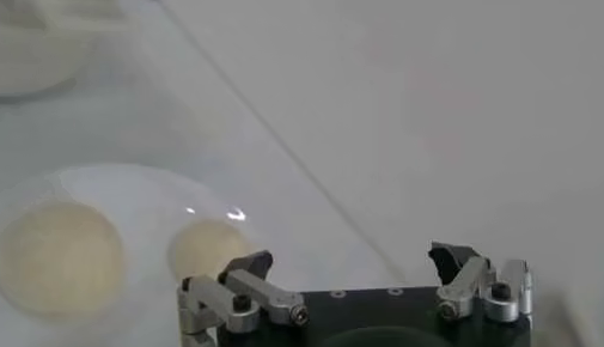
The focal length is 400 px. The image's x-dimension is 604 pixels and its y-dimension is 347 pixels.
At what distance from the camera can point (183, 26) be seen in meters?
0.70

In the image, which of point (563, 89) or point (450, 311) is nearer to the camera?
point (450, 311)

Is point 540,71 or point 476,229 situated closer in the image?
point 540,71

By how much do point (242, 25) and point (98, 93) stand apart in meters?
0.28

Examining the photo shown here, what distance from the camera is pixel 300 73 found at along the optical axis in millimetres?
646

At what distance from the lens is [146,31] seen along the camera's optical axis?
2.091 ft

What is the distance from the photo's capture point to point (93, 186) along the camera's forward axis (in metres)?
0.36

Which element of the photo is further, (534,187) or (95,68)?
(534,187)

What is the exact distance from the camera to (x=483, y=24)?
0.52 metres

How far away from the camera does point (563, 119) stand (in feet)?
1.69

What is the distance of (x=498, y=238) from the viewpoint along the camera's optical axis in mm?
604

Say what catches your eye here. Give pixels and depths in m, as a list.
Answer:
- steamed baozi (56, 257): 0.304 m
- plate (126, 183): 0.391 m

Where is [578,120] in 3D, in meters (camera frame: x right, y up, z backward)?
(0.380, 0.073, -0.509)

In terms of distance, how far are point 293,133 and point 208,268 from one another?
33.4cm

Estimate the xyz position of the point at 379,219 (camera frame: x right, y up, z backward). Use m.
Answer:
(0.135, -0.079, -0.675)

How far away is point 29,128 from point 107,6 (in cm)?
13.7

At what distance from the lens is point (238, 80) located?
0.69 meters

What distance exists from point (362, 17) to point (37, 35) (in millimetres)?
412
